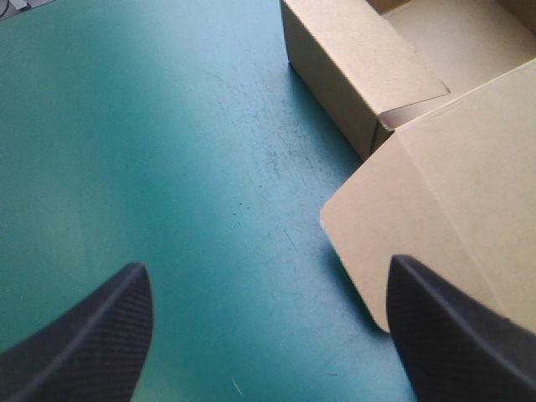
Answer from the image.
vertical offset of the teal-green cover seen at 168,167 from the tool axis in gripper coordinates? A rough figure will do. down 0.09 meters
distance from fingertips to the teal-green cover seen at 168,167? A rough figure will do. 0.38 meters
